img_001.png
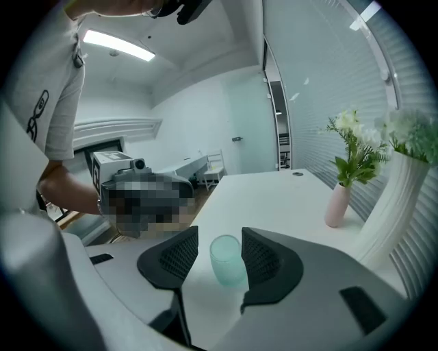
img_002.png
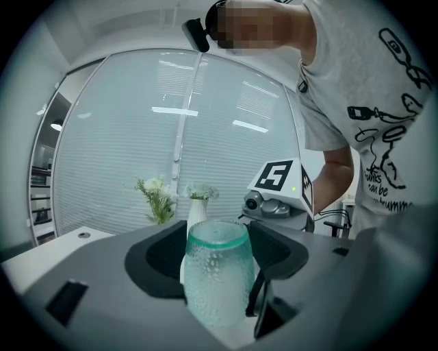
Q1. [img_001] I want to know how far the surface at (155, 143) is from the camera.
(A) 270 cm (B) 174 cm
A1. (A)

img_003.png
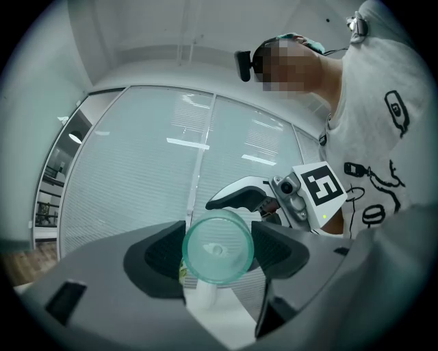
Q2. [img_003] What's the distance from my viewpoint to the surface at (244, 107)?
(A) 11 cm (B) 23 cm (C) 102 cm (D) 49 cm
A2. (C)

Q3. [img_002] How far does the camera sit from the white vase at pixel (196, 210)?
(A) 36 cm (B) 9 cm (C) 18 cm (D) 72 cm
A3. (A)

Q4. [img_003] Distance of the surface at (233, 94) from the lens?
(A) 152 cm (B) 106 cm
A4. (B)

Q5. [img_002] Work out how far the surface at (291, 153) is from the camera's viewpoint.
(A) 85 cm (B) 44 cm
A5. (A)

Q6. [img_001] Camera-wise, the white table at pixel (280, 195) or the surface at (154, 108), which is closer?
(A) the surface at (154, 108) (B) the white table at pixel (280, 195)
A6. (B)

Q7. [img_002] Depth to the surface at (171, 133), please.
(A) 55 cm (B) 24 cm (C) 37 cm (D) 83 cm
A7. (A)

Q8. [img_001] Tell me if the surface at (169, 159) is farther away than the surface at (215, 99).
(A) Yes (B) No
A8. (A)

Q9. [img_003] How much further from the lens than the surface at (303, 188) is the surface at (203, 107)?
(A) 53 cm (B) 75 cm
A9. (B)

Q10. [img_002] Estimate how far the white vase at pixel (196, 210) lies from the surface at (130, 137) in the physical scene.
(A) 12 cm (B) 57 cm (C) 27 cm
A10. (B)

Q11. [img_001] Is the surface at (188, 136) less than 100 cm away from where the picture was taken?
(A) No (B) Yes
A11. (A)

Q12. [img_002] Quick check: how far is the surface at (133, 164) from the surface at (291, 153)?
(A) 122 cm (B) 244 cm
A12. (A)

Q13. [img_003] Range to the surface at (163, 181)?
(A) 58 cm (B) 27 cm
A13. (A)

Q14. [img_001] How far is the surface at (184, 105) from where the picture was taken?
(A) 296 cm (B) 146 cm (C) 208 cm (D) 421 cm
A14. (C)

